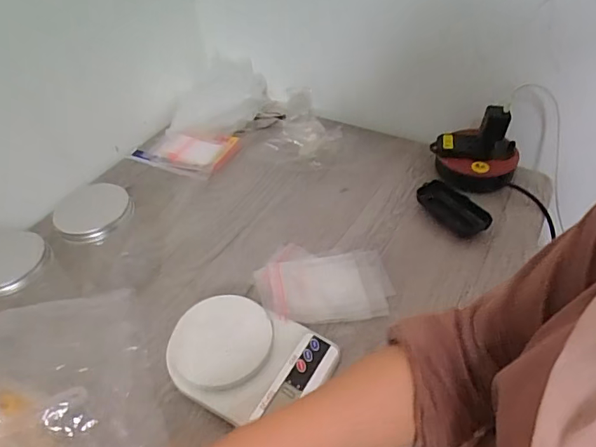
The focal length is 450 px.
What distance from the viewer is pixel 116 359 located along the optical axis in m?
0.512

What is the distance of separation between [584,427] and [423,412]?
0.133 m

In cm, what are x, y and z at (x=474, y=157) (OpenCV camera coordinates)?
(26.5, -9.9, 67.8)

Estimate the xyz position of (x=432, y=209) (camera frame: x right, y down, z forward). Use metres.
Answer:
(0.194, -0.020, 0.653)

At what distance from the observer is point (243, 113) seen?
2.763 ft

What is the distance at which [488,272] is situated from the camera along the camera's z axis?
22.73 inches

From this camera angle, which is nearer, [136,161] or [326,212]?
[326,212]

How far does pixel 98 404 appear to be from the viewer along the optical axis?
18.30 inches

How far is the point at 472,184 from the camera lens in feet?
2.197

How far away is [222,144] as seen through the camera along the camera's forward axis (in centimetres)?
79.6

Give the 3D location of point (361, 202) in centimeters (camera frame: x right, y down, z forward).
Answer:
(9.7, -3.3, 69.2)

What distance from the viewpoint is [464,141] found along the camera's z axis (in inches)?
27.22

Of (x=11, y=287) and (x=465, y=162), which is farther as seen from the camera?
(x=465, y=162)

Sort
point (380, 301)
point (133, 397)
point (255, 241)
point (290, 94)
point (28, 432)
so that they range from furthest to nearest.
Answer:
point (290, 94) → point (255, 241) → point (380, 301) → point (133, 397) → point (28, 432)

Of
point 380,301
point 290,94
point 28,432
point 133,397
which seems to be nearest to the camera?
point 28,432

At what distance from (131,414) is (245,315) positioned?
15.4 centimetres

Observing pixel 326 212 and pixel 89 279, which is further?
pixel 326 212

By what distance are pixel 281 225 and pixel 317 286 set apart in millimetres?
124

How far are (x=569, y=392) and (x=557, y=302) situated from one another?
78 mm

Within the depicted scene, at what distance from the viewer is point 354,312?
21.66 inches

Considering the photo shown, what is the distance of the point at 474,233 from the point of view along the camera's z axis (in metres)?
0.623

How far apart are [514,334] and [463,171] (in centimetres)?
43.7

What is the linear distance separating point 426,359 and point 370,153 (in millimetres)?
508
